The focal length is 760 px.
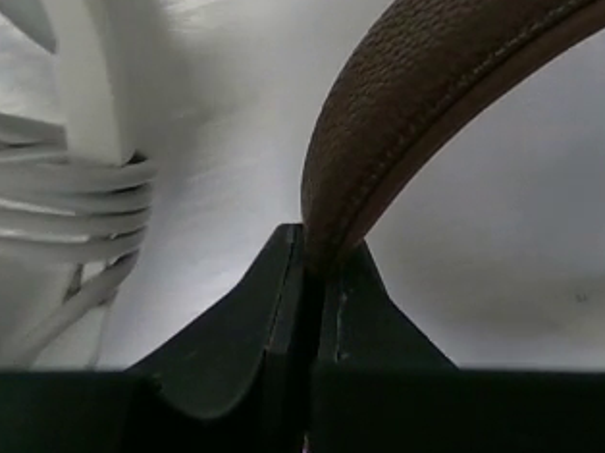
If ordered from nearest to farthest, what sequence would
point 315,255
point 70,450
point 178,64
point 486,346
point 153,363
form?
point 70,450
point 153,363
point 315,255
point 178,64
point 486,346

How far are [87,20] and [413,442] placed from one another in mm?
119

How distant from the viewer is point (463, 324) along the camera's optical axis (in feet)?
0.695

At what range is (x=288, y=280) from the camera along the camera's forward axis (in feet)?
0.380

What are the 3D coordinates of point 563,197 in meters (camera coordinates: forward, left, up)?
(0.198, -0.070, 0.008)

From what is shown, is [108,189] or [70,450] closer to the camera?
[70,450]

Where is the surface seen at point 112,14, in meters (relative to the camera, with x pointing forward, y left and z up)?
(0.176, 0.044, 0.050)

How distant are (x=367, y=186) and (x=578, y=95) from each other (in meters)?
0.106

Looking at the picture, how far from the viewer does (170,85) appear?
0.183 m

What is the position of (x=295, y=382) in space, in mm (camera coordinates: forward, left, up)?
(104, 1, -21)

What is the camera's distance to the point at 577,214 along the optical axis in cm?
20.1

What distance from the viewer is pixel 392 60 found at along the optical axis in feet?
0.356

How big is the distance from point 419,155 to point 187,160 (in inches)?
3.85

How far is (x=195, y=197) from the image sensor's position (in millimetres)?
194

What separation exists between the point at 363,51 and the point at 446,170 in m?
0.081

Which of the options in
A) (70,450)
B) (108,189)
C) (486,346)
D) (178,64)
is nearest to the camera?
(70,450)

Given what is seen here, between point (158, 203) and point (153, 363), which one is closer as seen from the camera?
point (153, 363)

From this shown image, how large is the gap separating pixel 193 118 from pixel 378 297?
9.5 cm

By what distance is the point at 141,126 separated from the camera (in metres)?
0.187

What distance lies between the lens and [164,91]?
18.3cm

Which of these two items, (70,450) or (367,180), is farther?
(367,180)

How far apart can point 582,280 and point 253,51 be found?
11.0cm

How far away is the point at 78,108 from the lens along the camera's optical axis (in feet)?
0.449
